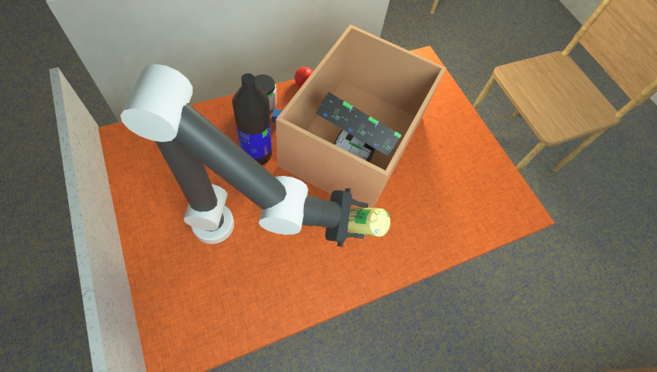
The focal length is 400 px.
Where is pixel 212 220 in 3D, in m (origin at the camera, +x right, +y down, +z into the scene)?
(-0.264, 0.079, 0.908)

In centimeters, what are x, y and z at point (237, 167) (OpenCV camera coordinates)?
(-15.4, -3.1, 67.5)

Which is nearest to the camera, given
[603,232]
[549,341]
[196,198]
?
[196,198]

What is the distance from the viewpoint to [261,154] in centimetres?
110.0

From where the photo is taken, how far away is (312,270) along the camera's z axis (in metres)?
1.020

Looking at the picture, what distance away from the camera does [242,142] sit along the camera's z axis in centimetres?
106.3

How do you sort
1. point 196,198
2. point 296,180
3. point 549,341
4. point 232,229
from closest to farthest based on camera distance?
point 296,180 → point 196,198 → point 232,229 → point 549,341

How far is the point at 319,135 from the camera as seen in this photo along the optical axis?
3.984 ft

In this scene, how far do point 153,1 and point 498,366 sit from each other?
184.9 cm

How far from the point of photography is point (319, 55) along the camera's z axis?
5.717ft

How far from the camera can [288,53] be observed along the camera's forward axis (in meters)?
1.662

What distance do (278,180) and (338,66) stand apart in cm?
59.2

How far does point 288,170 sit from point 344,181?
0.631ft

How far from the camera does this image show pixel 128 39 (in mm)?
1322

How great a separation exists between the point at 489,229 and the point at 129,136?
3.483ft

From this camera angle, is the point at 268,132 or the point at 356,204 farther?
the point at 268,132

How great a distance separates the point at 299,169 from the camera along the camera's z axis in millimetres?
1102

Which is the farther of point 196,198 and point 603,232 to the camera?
point 603,232

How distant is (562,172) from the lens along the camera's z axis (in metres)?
2.118

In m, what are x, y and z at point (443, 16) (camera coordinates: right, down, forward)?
(0.757, -1.114, 2.620)

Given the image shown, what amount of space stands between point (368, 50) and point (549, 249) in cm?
137.8

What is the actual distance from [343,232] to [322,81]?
19.39 inches
